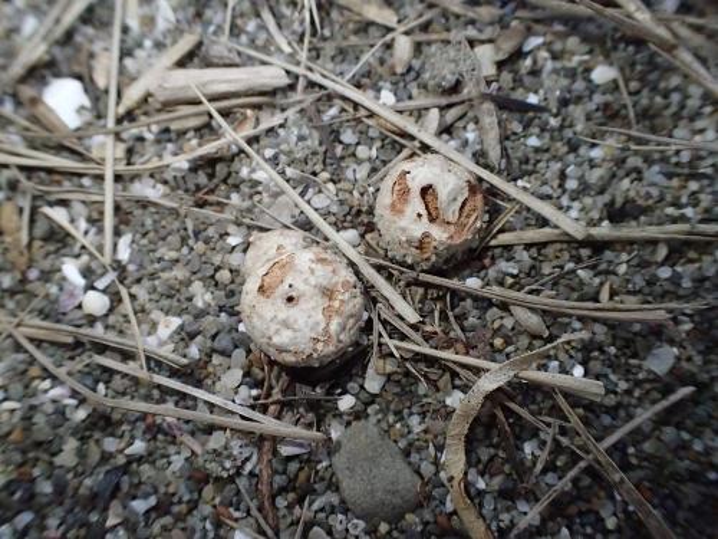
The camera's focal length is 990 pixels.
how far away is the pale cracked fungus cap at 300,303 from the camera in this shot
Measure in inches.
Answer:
3.7
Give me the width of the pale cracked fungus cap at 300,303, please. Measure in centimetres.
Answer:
1.2
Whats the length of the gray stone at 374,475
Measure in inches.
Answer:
0.4
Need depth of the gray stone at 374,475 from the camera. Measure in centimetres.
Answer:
9.7
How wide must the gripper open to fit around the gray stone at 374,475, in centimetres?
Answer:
0.7
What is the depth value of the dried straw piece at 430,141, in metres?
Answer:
0.106
